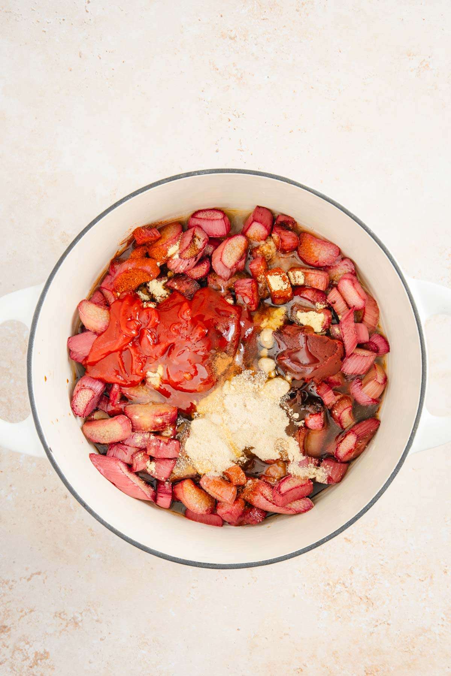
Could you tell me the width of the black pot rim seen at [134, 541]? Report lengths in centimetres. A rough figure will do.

Around 25 centimetres, I'd say.

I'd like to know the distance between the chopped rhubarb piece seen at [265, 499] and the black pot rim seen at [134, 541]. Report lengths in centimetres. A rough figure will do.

approx 10 centimetres

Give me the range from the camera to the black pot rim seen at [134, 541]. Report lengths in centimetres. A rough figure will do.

Estimated at 45 centimetres.

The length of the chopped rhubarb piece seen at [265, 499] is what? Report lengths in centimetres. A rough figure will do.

Around 5 centimetres, longest side.

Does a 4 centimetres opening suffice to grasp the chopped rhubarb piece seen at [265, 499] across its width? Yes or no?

yes

